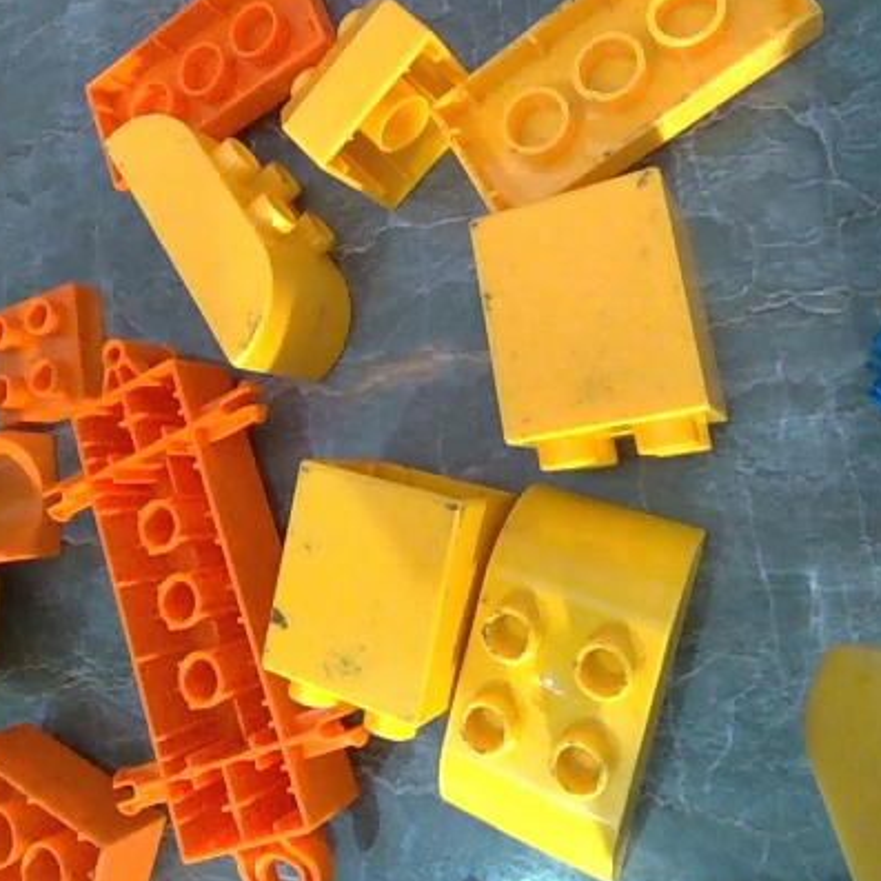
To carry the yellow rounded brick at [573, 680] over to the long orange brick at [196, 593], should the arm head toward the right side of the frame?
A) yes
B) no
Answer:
B
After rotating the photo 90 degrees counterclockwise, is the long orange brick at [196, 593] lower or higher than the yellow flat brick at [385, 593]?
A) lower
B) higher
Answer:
A
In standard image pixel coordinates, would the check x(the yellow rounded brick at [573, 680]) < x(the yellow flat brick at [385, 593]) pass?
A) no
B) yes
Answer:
A
